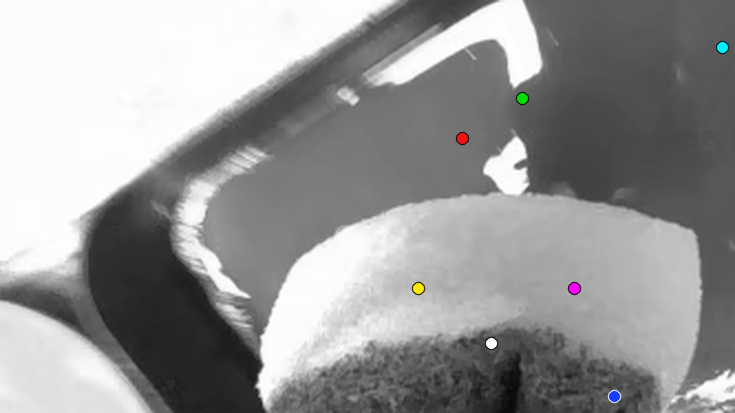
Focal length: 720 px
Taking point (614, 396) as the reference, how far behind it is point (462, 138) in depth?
Around 10.0 cm deeper.
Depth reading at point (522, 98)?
Its depth is about 16.9 cm.
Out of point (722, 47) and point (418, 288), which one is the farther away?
Probably point (722, 47).
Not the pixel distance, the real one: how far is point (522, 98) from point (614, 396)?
Around 10.5 cm, point to point.
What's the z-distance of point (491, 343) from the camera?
Estimated at 7.7 cm.
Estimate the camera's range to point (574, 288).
Roughly 8.0 cm.
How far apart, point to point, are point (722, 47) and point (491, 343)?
Around 11.2 cm, point to point.
